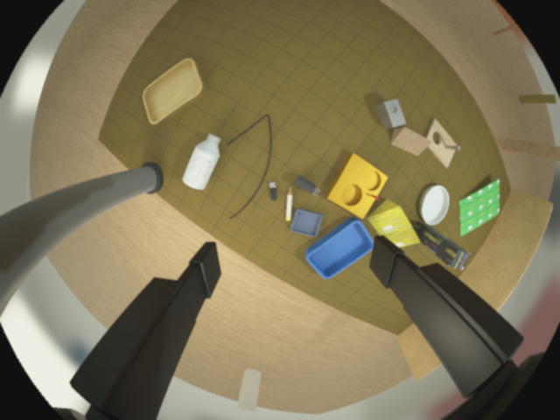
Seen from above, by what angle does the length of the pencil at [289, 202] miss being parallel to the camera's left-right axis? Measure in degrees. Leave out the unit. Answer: 87
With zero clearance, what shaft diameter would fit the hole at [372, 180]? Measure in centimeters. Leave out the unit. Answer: 4.8
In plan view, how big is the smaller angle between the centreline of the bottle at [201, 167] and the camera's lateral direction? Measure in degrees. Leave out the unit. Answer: 60
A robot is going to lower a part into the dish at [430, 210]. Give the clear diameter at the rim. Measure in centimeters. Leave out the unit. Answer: 11.0
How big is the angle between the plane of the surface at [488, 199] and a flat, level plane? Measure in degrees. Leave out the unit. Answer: 11
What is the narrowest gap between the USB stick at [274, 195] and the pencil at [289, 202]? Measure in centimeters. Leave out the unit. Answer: 2.4
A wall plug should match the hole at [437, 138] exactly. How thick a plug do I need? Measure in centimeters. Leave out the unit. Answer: 3.7
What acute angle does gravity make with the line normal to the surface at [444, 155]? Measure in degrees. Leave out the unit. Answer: 1
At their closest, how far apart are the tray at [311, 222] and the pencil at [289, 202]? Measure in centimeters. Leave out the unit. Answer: 0.7
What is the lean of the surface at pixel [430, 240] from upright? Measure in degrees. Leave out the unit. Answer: 0
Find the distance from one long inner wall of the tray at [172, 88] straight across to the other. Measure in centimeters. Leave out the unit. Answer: 11.3
